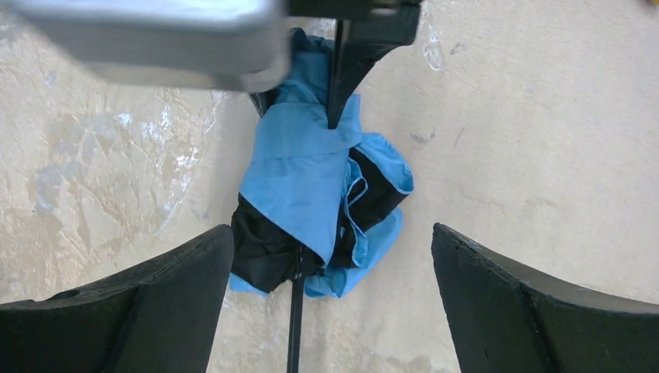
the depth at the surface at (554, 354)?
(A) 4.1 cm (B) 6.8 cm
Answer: (B)
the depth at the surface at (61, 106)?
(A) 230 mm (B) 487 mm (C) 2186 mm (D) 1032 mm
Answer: (A)
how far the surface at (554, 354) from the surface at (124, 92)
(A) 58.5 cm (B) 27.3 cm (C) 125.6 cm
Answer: (B)
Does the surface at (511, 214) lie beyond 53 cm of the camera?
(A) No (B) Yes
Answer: (A)
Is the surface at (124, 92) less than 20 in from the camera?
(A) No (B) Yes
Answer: (B)
